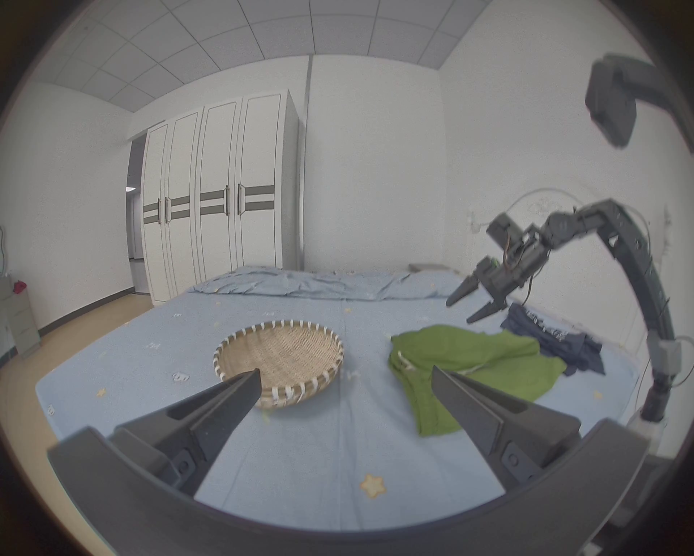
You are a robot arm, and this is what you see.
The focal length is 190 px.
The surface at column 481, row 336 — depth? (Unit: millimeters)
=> 432 mm from the camera.
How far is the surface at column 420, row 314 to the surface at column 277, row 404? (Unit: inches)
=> They're about 25.2 in apart.
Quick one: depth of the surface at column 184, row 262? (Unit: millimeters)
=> Close to 1353 mm.
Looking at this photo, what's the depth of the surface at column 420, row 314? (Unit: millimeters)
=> Close to 743 mm.
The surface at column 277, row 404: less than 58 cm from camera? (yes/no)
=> yes
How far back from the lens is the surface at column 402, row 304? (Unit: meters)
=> Approximately 0.852 m.
